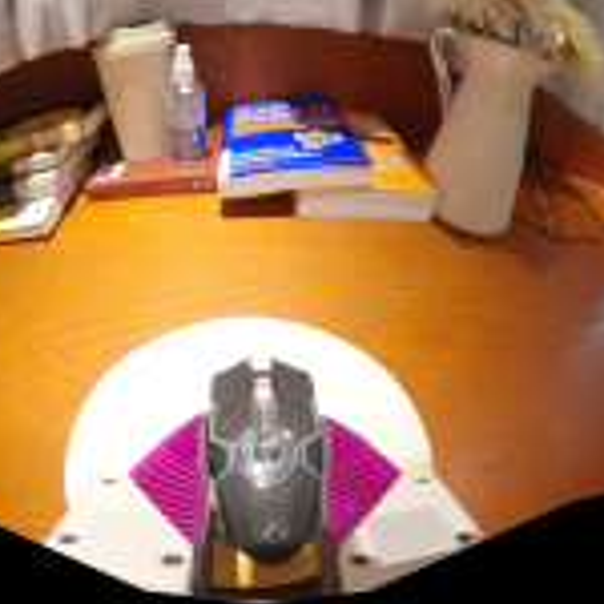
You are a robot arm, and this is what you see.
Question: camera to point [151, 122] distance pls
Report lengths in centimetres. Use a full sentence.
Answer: The camera is separated from point [151, 122] by 32.5 cm.

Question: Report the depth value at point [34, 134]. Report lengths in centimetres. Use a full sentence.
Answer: The estimated depth of point [34, 134] from the camera is 27.5 cm.

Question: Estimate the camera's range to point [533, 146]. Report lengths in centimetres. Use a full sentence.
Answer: In camera coordinates, point [533, 146] has a depth of 52.7 cm.

